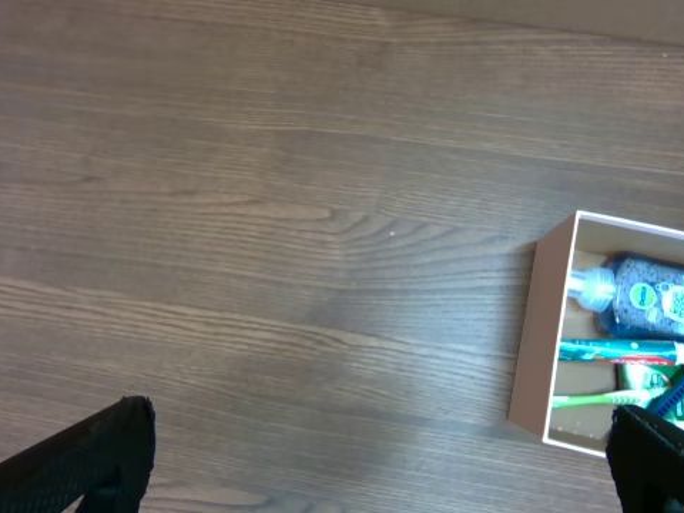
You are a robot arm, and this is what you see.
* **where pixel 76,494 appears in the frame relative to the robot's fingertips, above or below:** below
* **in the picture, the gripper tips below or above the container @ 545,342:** below
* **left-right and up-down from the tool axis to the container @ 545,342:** right by 5.2 in, down by 6.4 in
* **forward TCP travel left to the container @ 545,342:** 9.8 in
